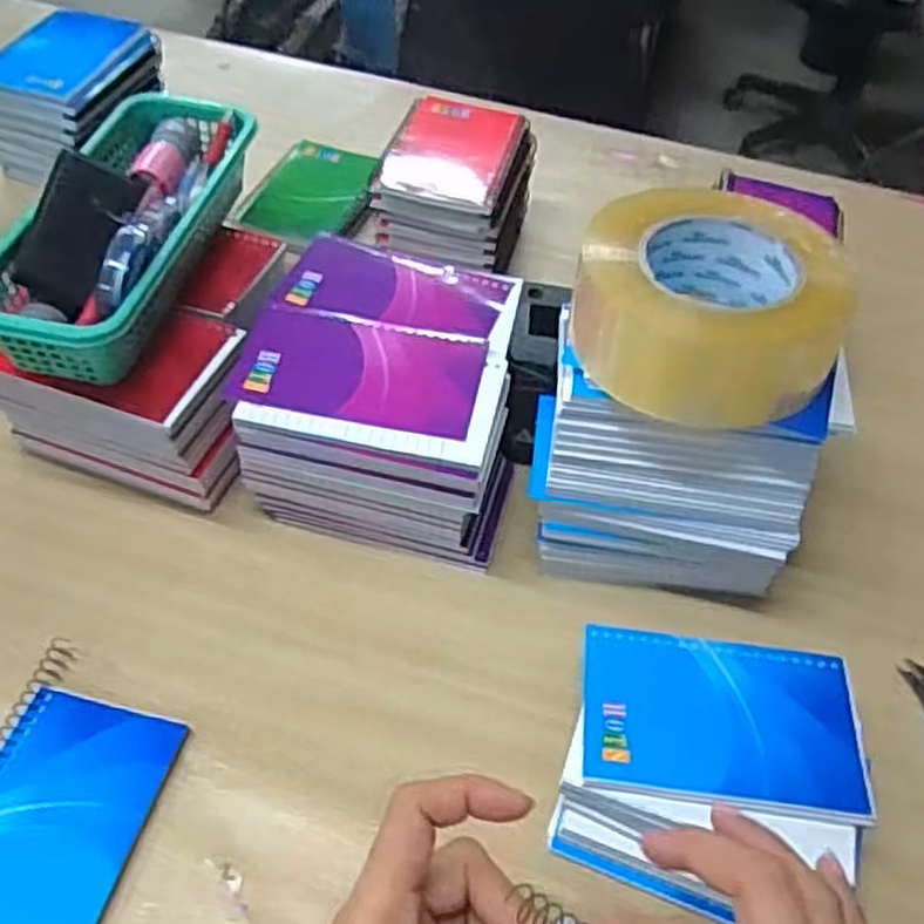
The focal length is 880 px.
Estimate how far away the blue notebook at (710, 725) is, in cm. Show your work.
Edges: (581, 705), (863, 742)
True size ≈ 13.3 cm
Size in the image = √((863 − 581)² + (742 − 705)²) = 284 px
Distance from the camera = focal length × true size ÷ size in the image = 880 × 13.3 ÷ 284 = 41.2 cm
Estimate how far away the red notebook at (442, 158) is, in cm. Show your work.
Edges: (385, 150), (511, 182)
True size ≈ 9.6 cm
Size in the image = √((511 − 385)² + (182 − 150)²) = 130 px
Distance from the camera = focal length × true size ÷ size in the image = 880 × 9.6 ÷ 130 = 65.0 cm
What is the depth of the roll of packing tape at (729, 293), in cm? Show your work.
Edges: (570, 310), (854, 310)
True size ≈ 13.9 cm
Size in the image = 854 − 570 = 284 px
Distance from the camera = focal length × true size ÷ size in the image = 880 × 13.9 ÷ 284 = 43.1 cm
